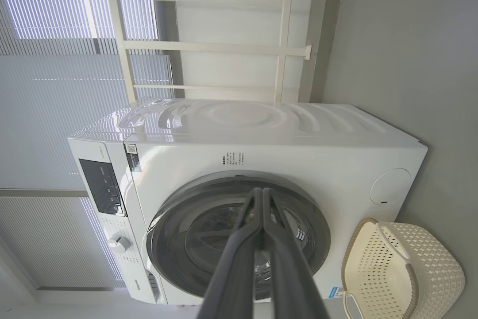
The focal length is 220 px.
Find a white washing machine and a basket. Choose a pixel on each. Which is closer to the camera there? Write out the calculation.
White washing machine: at (282, 146), depth ~ 45.5 cm
Basket: at (433, 270), depth ~ 38.8 cm
Compare the depths: 38.8 < 45.5
Closer: basket
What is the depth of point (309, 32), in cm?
110.6
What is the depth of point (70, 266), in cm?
168.4
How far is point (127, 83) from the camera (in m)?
1.065
